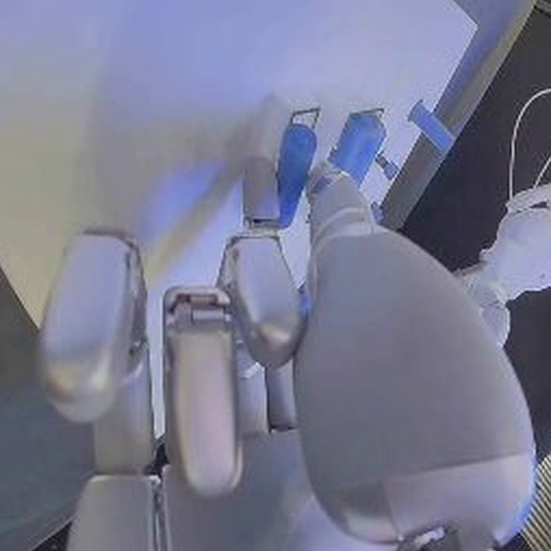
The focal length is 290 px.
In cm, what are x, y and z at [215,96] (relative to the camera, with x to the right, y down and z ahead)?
(-2.3, -5.1, 9.7)

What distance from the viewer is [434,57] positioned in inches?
7.74

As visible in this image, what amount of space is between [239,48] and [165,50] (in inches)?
1.08

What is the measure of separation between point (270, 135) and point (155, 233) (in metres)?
0.063

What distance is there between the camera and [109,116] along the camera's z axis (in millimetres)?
74

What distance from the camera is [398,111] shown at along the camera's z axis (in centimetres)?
21.6

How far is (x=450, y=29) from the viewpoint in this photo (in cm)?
18.1

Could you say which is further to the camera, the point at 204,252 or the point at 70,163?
the point at 204,252

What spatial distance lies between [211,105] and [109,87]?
3.8cm

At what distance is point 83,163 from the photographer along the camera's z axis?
7.7 centimetres

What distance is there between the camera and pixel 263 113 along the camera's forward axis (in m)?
0.119

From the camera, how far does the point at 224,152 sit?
4.70 inches

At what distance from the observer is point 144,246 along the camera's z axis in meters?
0.120

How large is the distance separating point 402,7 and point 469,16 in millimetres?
146

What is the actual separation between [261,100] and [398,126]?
180 millimetres

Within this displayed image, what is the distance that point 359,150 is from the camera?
0.142 m

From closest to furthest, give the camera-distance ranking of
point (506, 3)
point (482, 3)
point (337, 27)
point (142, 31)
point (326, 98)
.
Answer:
point (142, 31) → point (337, 27) → point (326, 98) → point (482, 3) → point (506, 3)

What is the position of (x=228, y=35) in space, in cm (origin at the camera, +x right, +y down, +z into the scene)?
(-1.7, -6.2, 8.3)

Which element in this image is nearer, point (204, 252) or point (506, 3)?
point (204, 252)

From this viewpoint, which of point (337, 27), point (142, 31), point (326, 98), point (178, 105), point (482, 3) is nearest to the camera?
point (142, 31)

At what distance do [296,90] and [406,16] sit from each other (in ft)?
0.290

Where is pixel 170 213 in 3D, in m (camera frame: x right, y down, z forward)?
(-0.045, -0.021, 0.120)

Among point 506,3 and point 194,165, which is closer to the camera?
point 194,165
